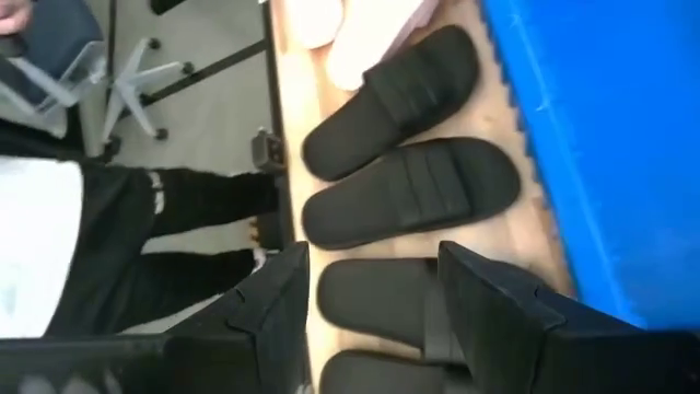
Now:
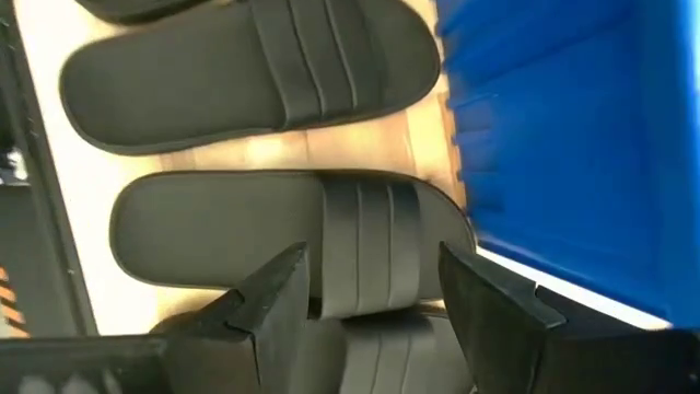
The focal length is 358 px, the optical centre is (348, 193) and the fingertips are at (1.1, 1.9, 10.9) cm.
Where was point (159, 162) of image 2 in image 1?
[343, 254]
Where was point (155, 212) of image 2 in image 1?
[338, 283]
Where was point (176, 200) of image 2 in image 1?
[349, 276]
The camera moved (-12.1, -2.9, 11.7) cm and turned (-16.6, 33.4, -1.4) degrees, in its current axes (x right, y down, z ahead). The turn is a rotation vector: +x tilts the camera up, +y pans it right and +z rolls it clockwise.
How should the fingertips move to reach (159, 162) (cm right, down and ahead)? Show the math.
Match in image 1: (343, 254)
Lens distortion: small
With the camera's turn undone = (343, 254) rotated by (16.6, -33.4, 1.4) degrees = (104, 145)
Shift in x = 104 - 159 = -55 px
Pixels from centre = 104 - 348 = -244 px
Depth = (focal length * move right - pixels from centre * move ahead) / shift = (358 * (-12.1) - (-244) * 11.7) / (-55) = (-4331.8 - (-2854.8)) / (-55) = -1477 / (-55) = 26.9 cm
Right of the camera ≈ -14.4 cm
Down from the camera ≈ -2.4 cm
From the fingertips = (right, down, depth) - fingertips = (-14.4, -2.4, 26.9) - (1.1, 1.9, 10.9) = (-15.5, -4.3, 16.0) cm
Between the fingers? no
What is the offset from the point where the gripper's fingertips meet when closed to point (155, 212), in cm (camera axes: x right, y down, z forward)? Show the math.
Match in image 1: (338, 283)
Lens distortion: small
With the camera's turn undone = (338, 283) rotated by (16.6, -33.4, 1.4) degrees = (99, 179)
Shift in x = 99 - 155 = -56 px
Pixels from centre = 99 - 348 = -249 px
Depth = (focal length * move right - pixels from centre * move ahead) / shift = (358 * (-12.1) - (-249) * 11.7) / (-56) = (-4331.8 - (-2913.3)) / (-56) = -1418.5 / (-56) = 25.3 cm
Right of the camera = (x - centre x) * depth / focal length = (155 - 348) * 25.3 / 358 = -13.6 cm
Down from the camera = (y - centre y) * depth / focal length = (212 - 193) * 25.3 / 358 = 1.3 cm
From the fingertips = (right, down, depth) - fingertips = (-13.6, 1.3, 25.3) - (1.1, 1.9, 10.9) = (-14.7, -0.6, 14.4) cm
Between the fingers? no
